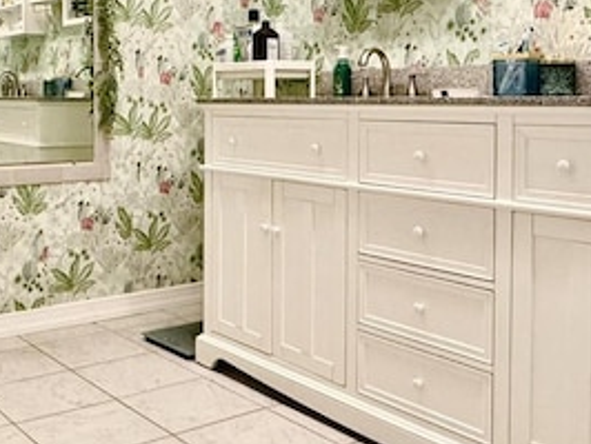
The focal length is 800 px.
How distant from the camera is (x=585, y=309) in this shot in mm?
1824

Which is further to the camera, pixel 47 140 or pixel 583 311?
pixel 47 140

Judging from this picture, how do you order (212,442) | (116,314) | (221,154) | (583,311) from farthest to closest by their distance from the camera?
(116,314)
(221,154)
(212,442)
(583,311)

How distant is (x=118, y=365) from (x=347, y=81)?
1342 millimetres

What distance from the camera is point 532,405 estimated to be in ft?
6.40

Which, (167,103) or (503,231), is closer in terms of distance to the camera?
(503,231)

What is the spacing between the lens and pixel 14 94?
3174mm

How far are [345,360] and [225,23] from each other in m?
1.94

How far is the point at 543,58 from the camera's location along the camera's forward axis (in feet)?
7.72

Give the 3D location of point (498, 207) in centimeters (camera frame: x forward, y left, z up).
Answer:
(196, -48, 4)

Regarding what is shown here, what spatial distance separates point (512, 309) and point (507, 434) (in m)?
0.30

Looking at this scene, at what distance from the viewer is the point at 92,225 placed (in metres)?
3.48

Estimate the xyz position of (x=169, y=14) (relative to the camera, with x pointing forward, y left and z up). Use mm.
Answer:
(3577, 580, 958)

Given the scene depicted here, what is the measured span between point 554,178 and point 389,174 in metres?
0.50

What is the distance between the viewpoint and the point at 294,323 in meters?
2.61

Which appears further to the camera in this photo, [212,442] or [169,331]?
[169,331]

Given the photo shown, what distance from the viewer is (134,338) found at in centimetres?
331

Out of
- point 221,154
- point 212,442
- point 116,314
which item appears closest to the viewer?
point 212,442

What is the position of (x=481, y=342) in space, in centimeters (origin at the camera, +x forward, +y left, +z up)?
(205, -45, -29)

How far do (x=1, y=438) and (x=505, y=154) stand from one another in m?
1.60

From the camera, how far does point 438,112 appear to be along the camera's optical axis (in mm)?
2081

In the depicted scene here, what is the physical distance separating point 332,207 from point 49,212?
4.79 ft

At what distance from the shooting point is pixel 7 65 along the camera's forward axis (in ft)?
10.3
